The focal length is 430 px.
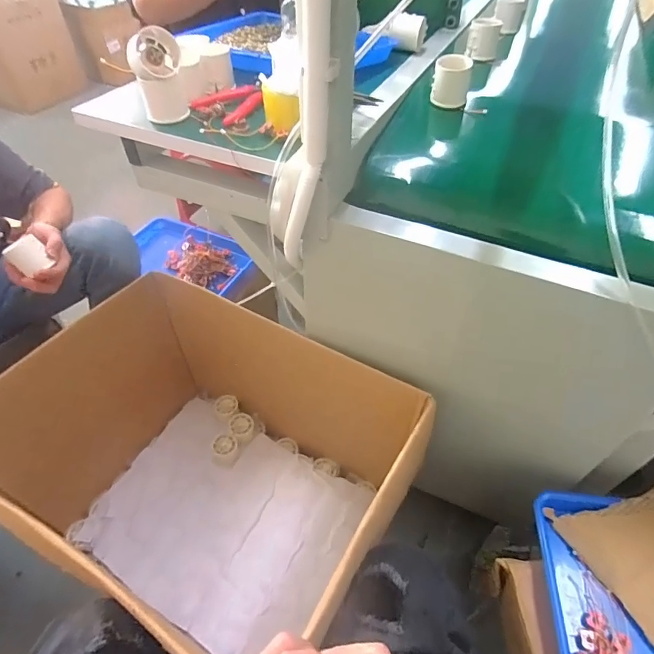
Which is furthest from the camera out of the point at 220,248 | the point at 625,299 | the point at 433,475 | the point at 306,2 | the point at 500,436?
the point at 220,248

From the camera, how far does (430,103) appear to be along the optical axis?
0.67 meters

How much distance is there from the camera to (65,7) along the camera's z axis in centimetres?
215.2

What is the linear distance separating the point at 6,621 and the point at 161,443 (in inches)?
16.82

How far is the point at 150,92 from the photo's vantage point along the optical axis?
22.03 inches

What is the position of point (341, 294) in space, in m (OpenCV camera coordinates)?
(0.029, -0.064, 0.861)

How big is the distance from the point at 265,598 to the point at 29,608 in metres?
0.52

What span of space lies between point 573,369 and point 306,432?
0.57 metres

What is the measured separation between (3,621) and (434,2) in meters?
1.47

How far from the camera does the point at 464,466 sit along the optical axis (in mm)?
826

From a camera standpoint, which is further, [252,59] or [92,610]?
[252,59]

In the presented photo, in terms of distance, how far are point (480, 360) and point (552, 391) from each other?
0.13 meters

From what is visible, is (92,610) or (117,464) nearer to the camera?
(92,610)

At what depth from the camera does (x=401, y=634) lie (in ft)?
1.58

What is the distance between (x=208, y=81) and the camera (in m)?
0.63

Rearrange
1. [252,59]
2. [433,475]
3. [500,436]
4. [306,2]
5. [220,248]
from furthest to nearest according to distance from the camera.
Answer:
[220,248] > [433,475] > [500,436] > [252,59] > [306,2]

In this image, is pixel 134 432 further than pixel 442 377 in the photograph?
Yes

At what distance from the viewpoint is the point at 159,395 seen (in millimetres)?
948

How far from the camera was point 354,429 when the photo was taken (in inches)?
37.28

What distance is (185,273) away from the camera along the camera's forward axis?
1036 mm

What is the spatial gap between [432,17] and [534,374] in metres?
0.72

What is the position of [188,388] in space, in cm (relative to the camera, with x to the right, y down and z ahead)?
(-32.6, 14.5, 102.2)

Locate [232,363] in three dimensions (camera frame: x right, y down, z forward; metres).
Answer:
(-0.221, 0.085, 1.015)
